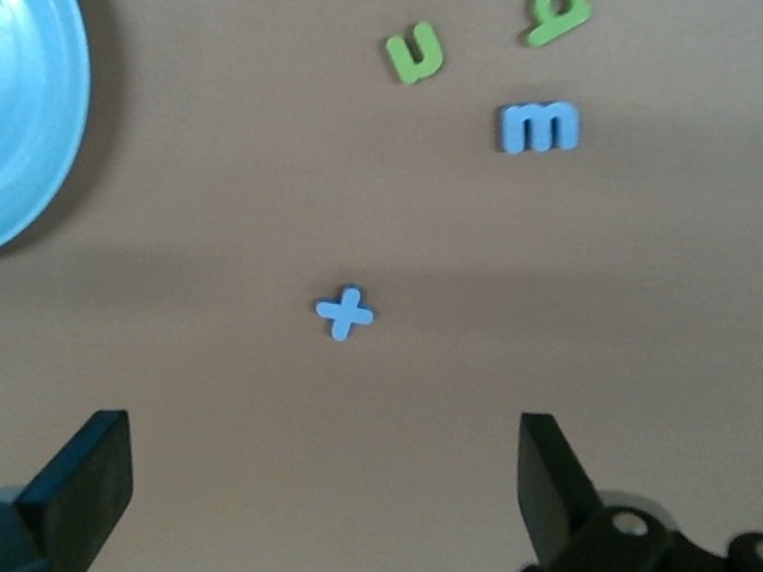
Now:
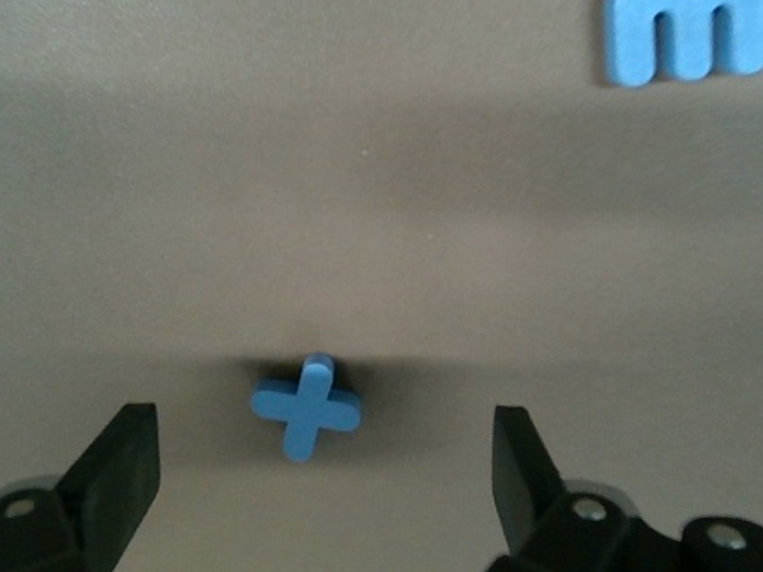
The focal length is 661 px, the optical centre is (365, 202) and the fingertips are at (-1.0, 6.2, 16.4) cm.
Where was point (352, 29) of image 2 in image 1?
[378, 121]
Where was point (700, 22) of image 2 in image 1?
[545, 124]
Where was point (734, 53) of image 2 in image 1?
[561, 139]
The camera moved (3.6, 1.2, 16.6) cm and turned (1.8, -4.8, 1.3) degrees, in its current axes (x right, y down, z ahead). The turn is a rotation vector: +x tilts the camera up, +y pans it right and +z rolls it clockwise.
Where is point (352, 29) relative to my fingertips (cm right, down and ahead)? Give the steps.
Match in image 1: (378, 121)
Lens distortion: small
Without the rotation = (378, 121) rotated by (-1.8, 4.8, -1.3) degrees = (432, 141)
Parallax in y = 141 - 29 = 112 px
Pixels from centre = 141 - 202 = -61 px
Depth = (focal length × move down - pixels from centre × move ahead) / parallax = (661 × 1.2 - (-61) × 16.6) / 112 = (793.2 - (-1012.6)) / 112 = 1805.8 / 112 = 16.1 cm
Right of the camera = (x - centre x) × depth / focal length = (352 - 365) × 16.1 / 661 = -0.3 cm
Down from the camera = (y - centre y) × depth / focal length = (29 - 202) × 16.1 / 661 = -4.2 cm
From the fingertips = (right, down, depth) - fingertips = (-0.3, -4.2, 16.1) - (-1.0, 6.2, 16.4) = (0.7, -10.4, -0.3) cm
Between the fingers? no
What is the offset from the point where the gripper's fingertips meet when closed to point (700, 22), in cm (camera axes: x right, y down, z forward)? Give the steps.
Match in image 1: (545, 124)
Lens distortion: small
Without the rotation = (545, 124) rotated by (-1.8, 4.8, -1.3) degrees = (604, 138)
Parallax in y = 138 - 22 = 116 px
Pixels from centre = 138 - 202 = -64 px
Depth = (focal length × move down - pixels from centre × move ahead) / parallax = (661 × 1.2 - (-64) × 16.6) / 116 = (793.2 - (-1062.4)) / 116 = 1855.6 / 116 = 16.0 cm
Right of the camera = (x - centre x) × depth / focal length = (700 - 365) × 16.0 / 661 = 8.1 cm
Down from the camera = (y - centre y) × depth / focal length = (22 - 202) × 16.0 / 661 = -4.4 cm
From the fingertips = (right, down, depth) - fingertips = (8.1, -4.4, 16.0) - (-1.0, 6.2, 16.4) = (9.1, -10.6, -0.4) cm
Between the fingers? no
